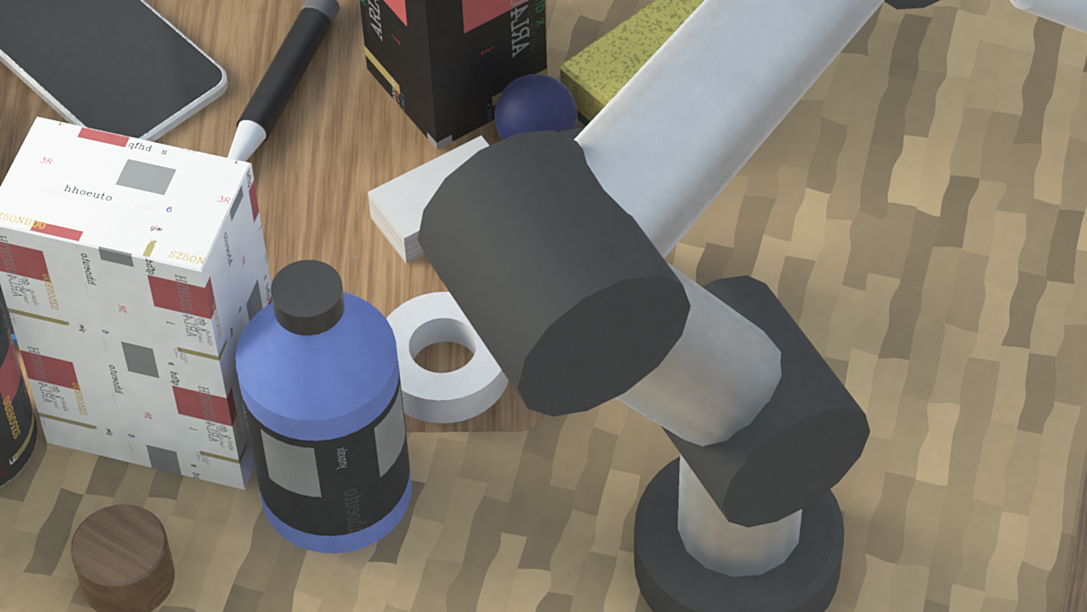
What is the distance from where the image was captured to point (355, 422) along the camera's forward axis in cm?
118.9

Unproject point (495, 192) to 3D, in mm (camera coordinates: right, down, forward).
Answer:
(-17, -40, 993)

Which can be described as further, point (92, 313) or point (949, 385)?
point (949, 385)

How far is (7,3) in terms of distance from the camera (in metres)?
1.461

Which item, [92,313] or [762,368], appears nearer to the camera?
[762,368]

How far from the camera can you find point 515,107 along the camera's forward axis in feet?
4.506

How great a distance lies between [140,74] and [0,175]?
89mm

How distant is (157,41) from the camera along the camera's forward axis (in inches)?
56.81

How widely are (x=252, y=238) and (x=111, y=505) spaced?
14.1 cm

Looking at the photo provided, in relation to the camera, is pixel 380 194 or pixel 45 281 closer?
pixel 45 281

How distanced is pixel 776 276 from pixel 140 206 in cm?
33.6

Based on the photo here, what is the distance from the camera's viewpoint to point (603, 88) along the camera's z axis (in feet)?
4.551

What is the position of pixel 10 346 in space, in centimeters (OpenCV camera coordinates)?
(-23.7, 1.8, 124.5)

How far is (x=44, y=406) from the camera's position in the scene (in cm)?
127.8

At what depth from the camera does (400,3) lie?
53.08 inches

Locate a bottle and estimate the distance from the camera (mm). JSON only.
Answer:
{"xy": [324, 412], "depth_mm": 1179}

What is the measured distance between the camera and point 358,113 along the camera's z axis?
1422 millimetres

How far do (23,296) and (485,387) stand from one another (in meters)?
0.221
